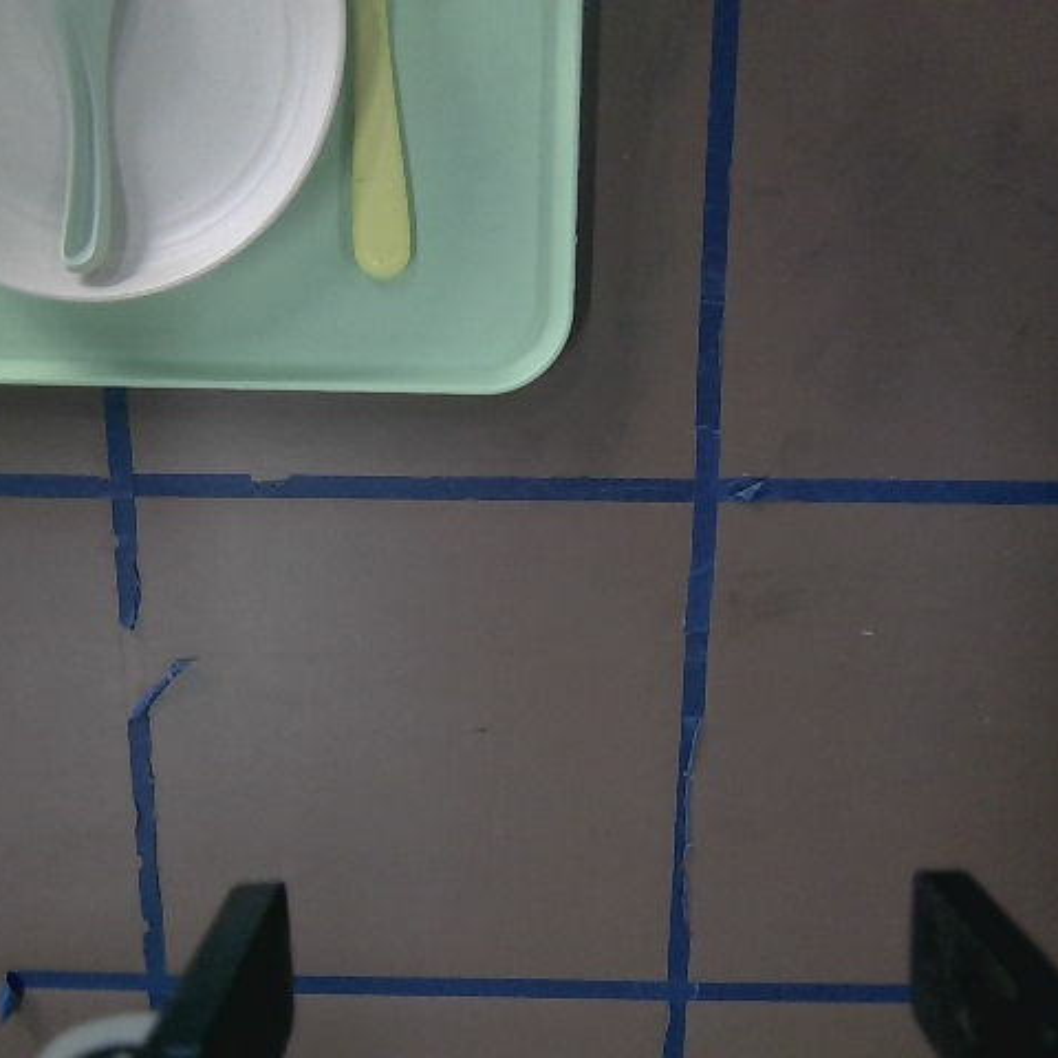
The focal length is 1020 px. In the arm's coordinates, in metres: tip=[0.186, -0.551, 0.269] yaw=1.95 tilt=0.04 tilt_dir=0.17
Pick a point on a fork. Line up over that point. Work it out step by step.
Fork: at (378, 133)
Going straight down, the gripper lands at: (557, 574)
Error right in the image ≈ -0.065 m
Error up in the image ≈ 0.177 m
Image right, in the arm's axes = (cos(yaw), sin(yaw)) = (cos(1.95), sin(1.95)) = (-0.370, 0.929)
Image up, in the arm's axes = (-sin(yaw), cos(yaw)) = (-0.929, -0.370)
Move = error right * image right + error up * image up = -0.065 * (-0.370, 0.929) + 0.177 * (-0.929, -0.370) = (-0.140, -0.126) m
Target = tip + move = (0.186, -0.551) + (-0.140, -0.126) = (0.046, -0.677) m
Length of the move = sqrt((-0.140)^2 + (-0.126)^2) = 0.188 m
Lined up already (within 0.02 m)? 0.188 >= 0.02, so no
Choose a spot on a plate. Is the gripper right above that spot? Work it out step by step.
Plate: at (225, 133)
Going straight down, the gripper lands at: (557, 574)
Error right in the image ≈ -0.124 m
Error up in the image ≈ 0.178 m
Image right, in the arm's axes = (cos(yaw), sin(yaw)) = (cos(1.95), sin(1.95)) = (-0.370, 0.929)
Image up, in the arm's axes = (-sin(yaw), cos(yaw)) = (-0.929, -0.370)
Move = error right * image right + error up * image up = -0.124 * (-0.370, 0.929) + 0.178 * (-0.929, -0.370) = (-0.119, -0.181) m
Target = tip + move = (0.186, -0.551) + (-0.119, -0.181) = (0.067, -0.732) m
Length of the move = sqrt((-0.119)^2 + (-0.181)^2) = 0.217 m
Lined up (within 0.02 m)? 0.217 >= 0.02, so no
